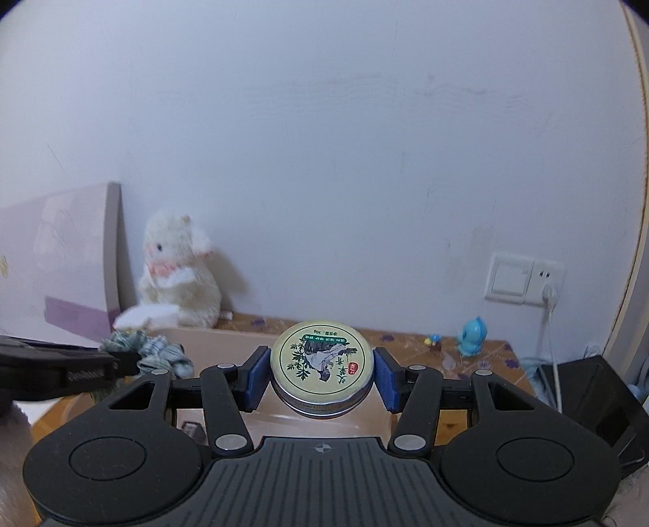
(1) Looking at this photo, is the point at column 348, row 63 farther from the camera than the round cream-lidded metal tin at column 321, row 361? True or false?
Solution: True
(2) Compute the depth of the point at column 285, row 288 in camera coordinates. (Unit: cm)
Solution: Roughly 59 centimeters
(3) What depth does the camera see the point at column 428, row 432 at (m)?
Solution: Roughly 0.06 meters
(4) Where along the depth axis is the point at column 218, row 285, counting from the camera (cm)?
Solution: Roughly 62 centimeters
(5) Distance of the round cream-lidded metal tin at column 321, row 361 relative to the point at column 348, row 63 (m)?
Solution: Roughly 0.50 meters
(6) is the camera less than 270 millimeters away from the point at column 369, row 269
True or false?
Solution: False
